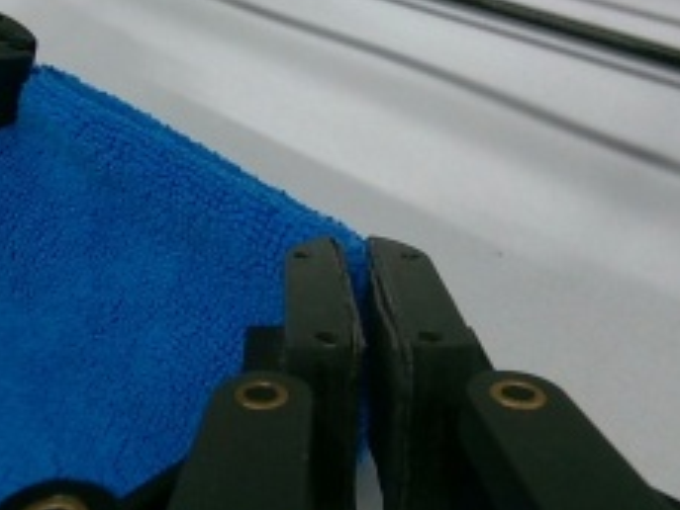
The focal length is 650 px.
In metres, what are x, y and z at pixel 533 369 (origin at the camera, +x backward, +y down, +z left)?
(-0.135, 0.023, -0.039)

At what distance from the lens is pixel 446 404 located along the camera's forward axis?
0.077 metres

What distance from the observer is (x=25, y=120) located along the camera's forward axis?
159 millimetres

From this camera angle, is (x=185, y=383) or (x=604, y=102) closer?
(x=185, y=383)

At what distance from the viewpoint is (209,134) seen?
0.189 metres

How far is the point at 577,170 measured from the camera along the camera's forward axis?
0.154 meters

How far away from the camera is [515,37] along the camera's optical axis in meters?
0.178

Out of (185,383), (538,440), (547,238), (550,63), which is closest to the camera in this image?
(538,440)

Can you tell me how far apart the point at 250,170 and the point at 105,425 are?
8.0 cm

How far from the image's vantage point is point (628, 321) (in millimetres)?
135

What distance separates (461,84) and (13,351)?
0.434ft

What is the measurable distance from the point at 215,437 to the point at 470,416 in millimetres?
27

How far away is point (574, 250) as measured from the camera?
145 millimetres

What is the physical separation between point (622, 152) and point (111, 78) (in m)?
0.158

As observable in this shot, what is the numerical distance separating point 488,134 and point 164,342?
0.094 meters

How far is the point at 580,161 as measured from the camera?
155mm

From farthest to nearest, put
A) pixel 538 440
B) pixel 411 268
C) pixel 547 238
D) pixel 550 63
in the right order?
pixel 550 63
pixel 547 238
pixel 411 268
pixel 538 440

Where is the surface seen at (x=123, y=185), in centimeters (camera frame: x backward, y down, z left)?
(-14.2, -1.6, 4.9)

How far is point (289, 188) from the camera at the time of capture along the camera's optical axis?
0.565 ft

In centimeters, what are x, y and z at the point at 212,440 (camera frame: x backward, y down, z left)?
(-6.1, 1.8, 1.2)

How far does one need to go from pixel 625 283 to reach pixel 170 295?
0.095 metres

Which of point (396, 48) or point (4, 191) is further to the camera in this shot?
point (396, 48)

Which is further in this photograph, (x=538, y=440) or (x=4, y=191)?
(x=4, y=191)
